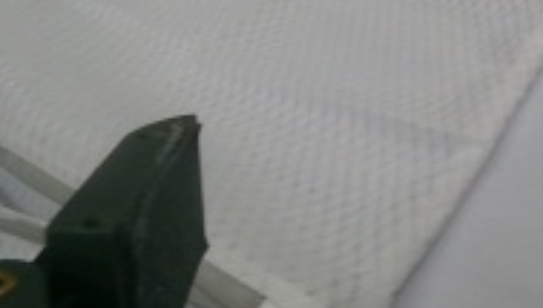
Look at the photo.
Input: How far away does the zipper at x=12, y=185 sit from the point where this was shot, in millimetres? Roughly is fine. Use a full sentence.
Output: The distance from the camera to the zipper at x=12, y=185 is 257 mm.
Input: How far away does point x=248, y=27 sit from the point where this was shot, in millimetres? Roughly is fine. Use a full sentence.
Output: The distance from the camera to point x=248, y=27 is 324 mm.
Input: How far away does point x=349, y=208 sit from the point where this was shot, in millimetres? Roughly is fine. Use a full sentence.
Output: The distance from the camera to point x=349, y=208 is 217 mm.
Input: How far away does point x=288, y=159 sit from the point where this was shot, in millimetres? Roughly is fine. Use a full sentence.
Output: The distance from the camera to point x=288, y=159 is 241 mm.
